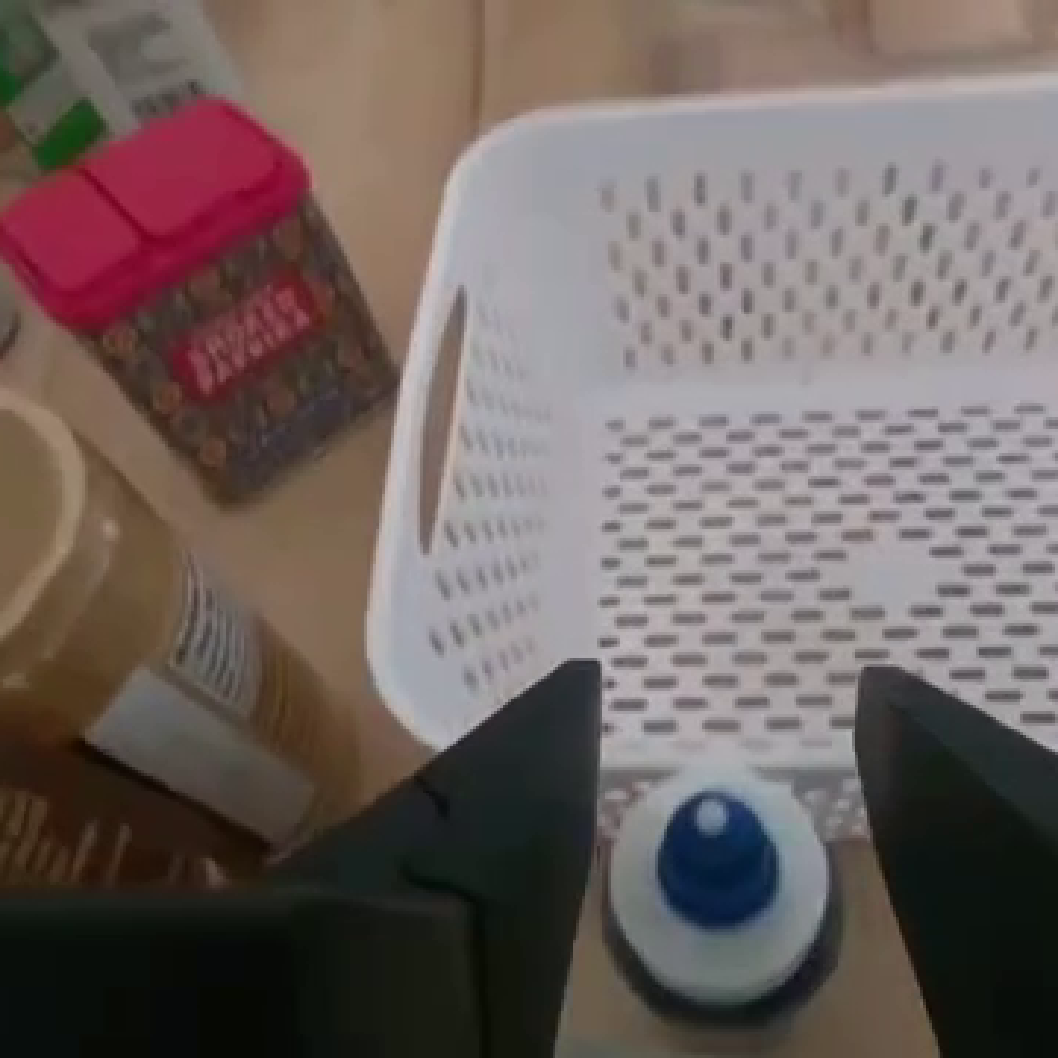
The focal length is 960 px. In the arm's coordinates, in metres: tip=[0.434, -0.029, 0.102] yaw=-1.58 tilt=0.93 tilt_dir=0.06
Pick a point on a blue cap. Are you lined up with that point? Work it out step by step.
Blue cap: at (724, 880)
Going straight down, the gripper lands at: (752, 757)
Offset right in the picture ≈ -0.005 m
Offset up in the picture ≈ -0.017 m
Picture right, in the arm's axes = (cos(yaw), sin(yaw)) = (cos(-1.58), sin(-1.58)) = (-0.009, -1.000)
Picture up, in the arm's axes = (-sin(yaw), cos(yaw)) = (1.000, -0.009)
Move = offset right × picture right + offset up × picture up = -0.005 × (-0.009, -1.000) + (-0.017) × (1.000, -0.009) = (-0.017, 0.005) m
Goal = tip + move = (0.434, -0.029) + (-0.017, 0.005) = (0.417, -0.024) m
Distance to move = √((-0.017)² + 0.005²) = 0.018 m
Lined up (within 0.02 m)? 0.018 < 0.02, so yes
